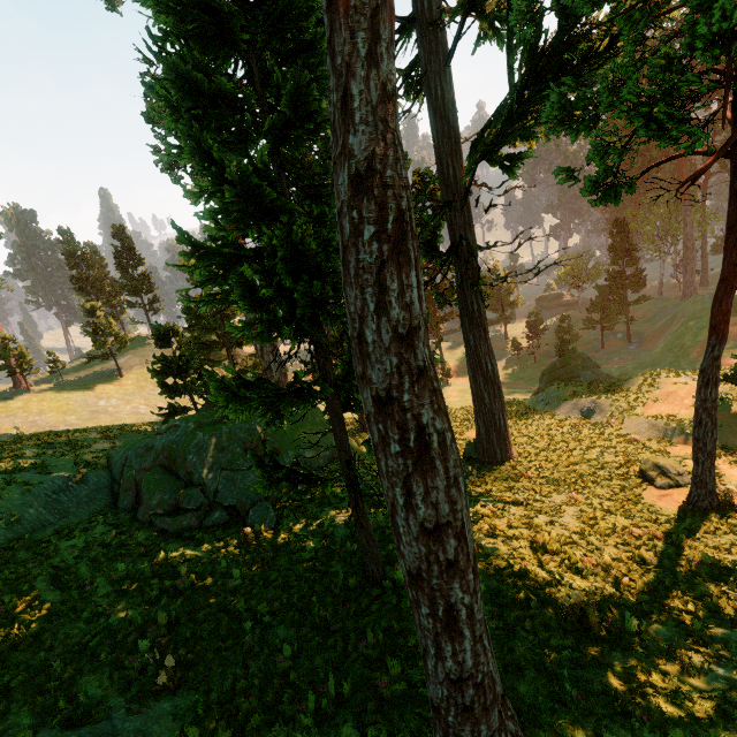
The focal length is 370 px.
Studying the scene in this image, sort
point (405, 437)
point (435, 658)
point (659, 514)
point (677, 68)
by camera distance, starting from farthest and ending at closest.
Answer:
point (659, 514), point (677, 68), point (435, 658), point (405, 437)

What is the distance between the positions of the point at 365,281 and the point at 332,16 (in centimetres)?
232

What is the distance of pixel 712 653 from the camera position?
6684 millimetres

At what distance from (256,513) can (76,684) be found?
6.78 m

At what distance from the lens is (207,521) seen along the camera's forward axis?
13.2 metres

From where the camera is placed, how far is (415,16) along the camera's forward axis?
1667 cm

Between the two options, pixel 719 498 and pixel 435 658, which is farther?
pixel 719 498

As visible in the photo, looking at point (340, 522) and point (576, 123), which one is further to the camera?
point (340, 522)

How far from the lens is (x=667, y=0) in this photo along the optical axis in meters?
10.5

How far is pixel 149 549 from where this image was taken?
1171 cm

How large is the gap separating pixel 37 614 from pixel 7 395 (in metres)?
39.9

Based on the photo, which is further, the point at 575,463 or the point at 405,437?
the point at 575,463

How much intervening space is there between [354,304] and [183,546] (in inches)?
476

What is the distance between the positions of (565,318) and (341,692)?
51224 mm

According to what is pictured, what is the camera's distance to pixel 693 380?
2395 centimetres

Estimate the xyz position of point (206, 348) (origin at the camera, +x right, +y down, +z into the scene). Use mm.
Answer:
(-14558, -1813, 33156)

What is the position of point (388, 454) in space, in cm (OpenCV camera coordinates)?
(22, 92, 394)

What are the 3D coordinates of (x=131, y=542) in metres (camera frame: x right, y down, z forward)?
(-7.85, 5.79, 12.23)

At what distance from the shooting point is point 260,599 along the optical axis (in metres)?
9.31

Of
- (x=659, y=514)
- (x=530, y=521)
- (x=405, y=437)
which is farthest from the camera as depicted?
(x=659, y=514)

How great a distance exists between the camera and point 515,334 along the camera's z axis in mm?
66812

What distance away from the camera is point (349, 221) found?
3.47 metres

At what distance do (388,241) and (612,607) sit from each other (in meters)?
9.50
